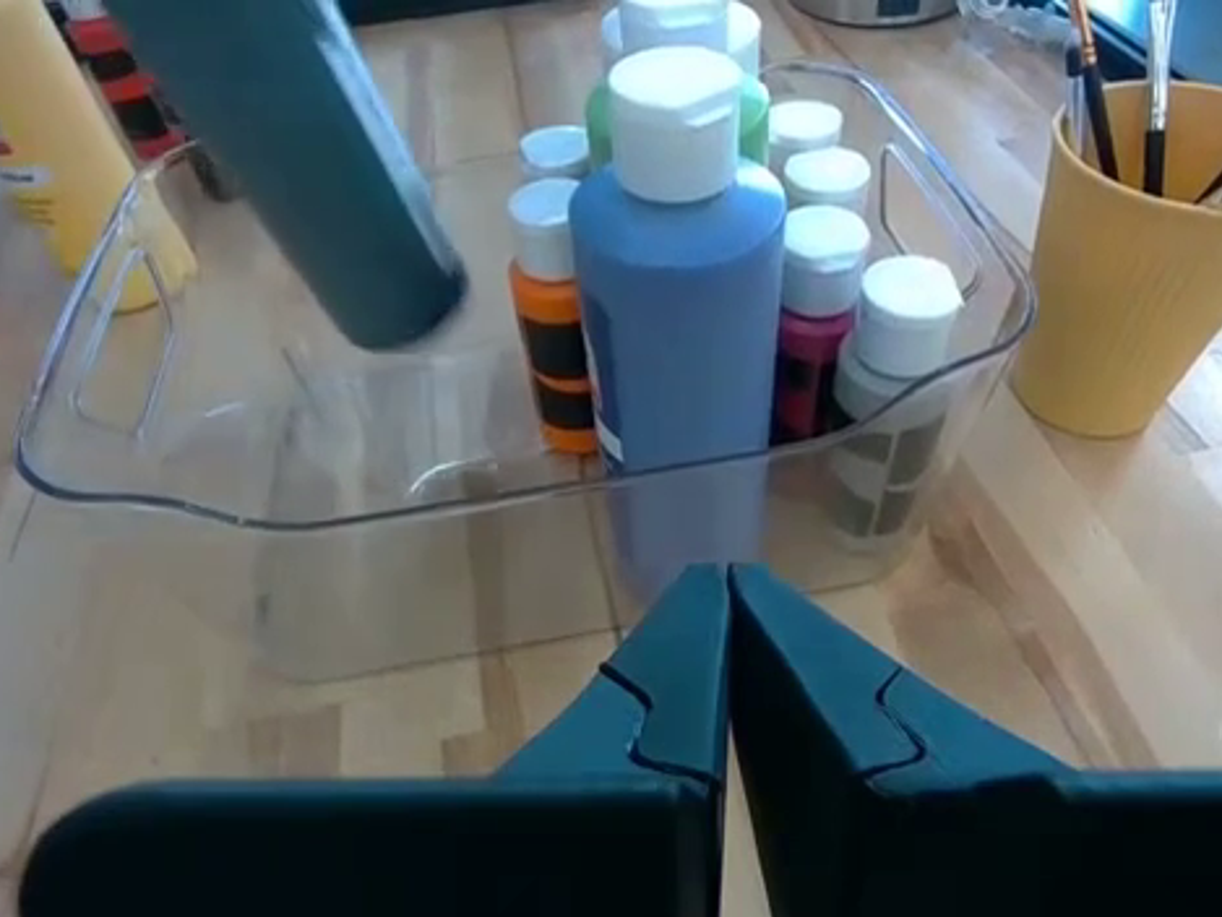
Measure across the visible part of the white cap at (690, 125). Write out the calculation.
Real size ≈ 2.6 cm
Endpoints: (611, 125), (738, 125)
Size in pixels = 738 - 611 = 127 px
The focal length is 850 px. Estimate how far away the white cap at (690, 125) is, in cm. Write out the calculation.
Distance = focal length * real size / size in pixels = 850 * 2.6 / 127 = 17.4 cm
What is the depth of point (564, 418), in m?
0.31
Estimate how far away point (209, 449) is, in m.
0.34
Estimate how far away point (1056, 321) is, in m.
0.30
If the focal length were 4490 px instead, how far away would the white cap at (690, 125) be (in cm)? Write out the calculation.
Distance = focal length * real size / size in pixels = 4490 * 2.6 / 127 = 91.9 cm
